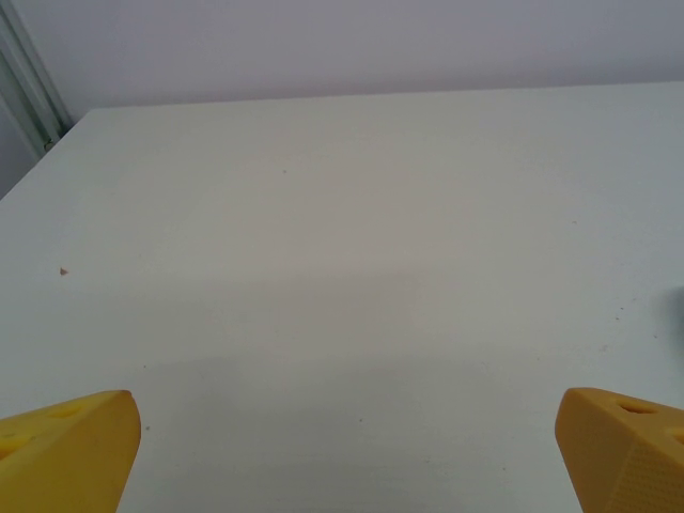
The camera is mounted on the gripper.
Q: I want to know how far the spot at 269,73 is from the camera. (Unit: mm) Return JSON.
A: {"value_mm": 412}
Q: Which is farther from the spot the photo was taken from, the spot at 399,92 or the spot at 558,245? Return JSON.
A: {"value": "spot at 399,92"}
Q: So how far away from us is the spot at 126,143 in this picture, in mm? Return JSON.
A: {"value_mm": 371}
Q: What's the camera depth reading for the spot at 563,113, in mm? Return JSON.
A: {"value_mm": 379}
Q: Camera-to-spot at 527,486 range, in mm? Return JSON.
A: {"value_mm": 158}
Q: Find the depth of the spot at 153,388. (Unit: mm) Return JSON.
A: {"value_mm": 195}
